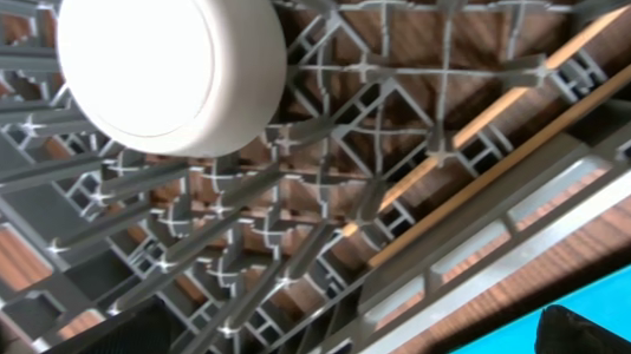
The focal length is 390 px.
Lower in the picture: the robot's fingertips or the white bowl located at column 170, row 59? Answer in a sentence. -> In the picture, the robot's fingertips appear lower than the white bowl located at column 170, row 59.
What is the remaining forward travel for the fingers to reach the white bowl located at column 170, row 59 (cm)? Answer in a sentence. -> In the pointing direction, the distance still to close between the jaws and the white bowl located at column 170, row 59 is 11.7 centimeters.
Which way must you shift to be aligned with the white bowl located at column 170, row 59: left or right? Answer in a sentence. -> Relative to the gripper, the white bowl located at column 170, row 59 is on the left.
